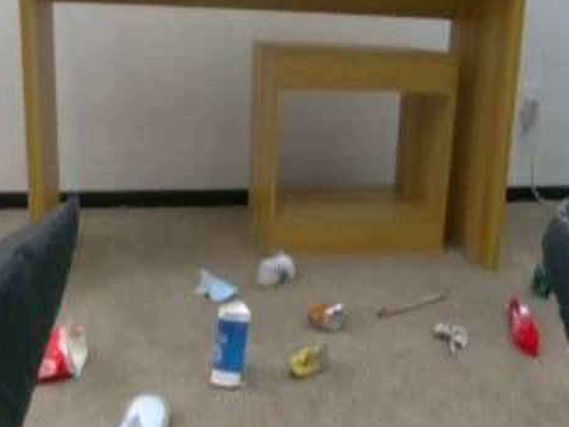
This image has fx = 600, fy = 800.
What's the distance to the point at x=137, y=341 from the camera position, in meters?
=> Roughly 1.335 meters.
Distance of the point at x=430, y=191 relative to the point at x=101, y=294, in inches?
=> It's about 42.2 inches.
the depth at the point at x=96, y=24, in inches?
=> About 81.1 inches from the camera.
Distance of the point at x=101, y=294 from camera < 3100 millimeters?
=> yes
